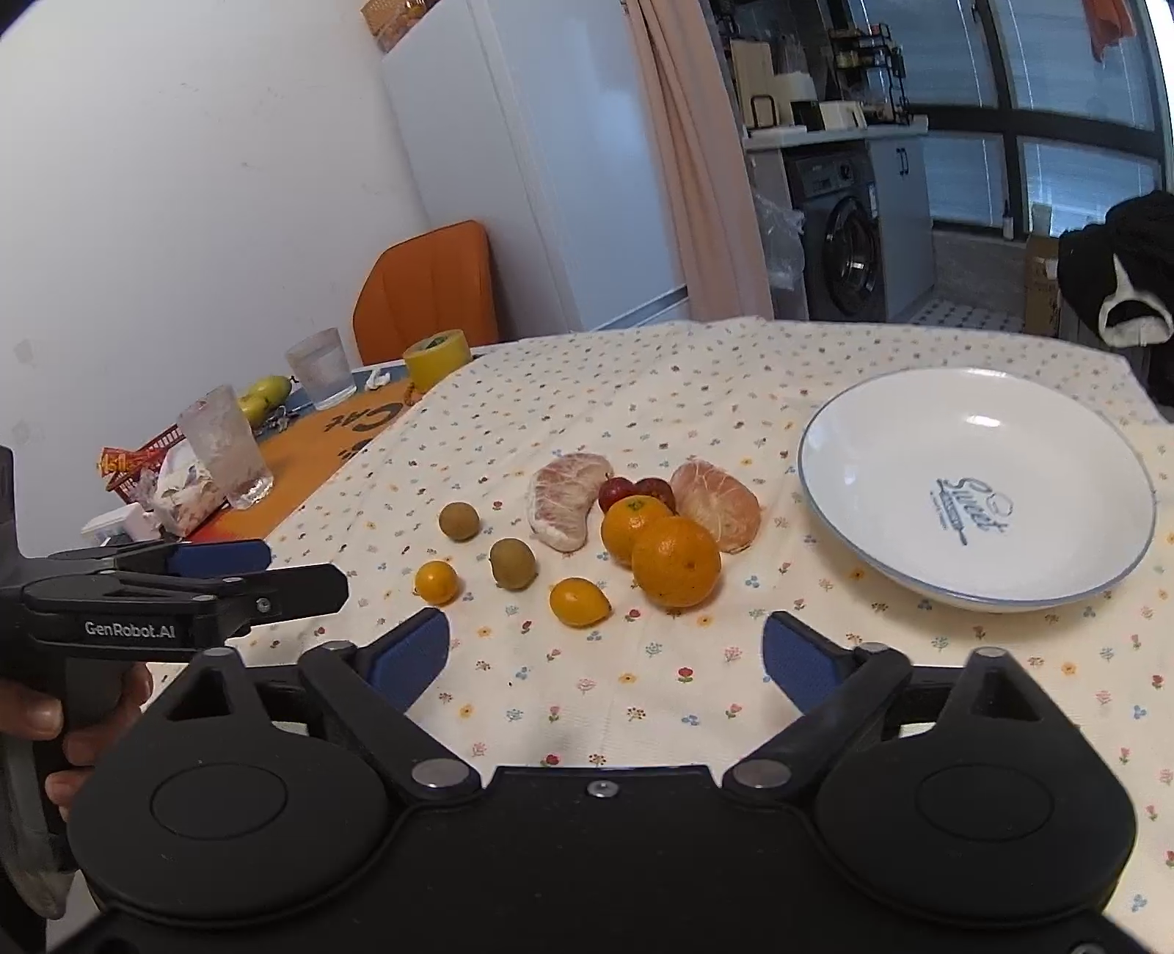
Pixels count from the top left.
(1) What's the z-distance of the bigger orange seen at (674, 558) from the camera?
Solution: 24 cm
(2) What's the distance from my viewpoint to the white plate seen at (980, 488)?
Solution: 26 cm
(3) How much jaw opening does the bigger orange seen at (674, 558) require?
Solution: 4 cm
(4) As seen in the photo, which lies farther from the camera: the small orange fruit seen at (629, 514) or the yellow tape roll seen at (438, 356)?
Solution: The yellow tape roll
